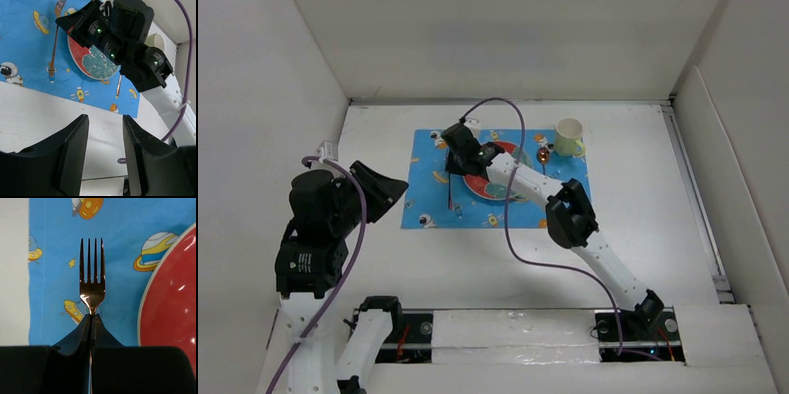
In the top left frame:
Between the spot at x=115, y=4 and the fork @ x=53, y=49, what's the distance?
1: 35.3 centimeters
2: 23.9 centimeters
2
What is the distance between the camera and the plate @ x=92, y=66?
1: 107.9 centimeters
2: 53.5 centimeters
2
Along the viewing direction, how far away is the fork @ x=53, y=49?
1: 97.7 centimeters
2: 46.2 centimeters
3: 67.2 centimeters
2
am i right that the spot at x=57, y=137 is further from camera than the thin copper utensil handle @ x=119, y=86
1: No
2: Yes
1
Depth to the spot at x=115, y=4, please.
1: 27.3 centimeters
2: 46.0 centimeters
1
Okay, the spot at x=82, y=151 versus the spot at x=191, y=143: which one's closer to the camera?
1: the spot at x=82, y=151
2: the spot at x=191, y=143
1
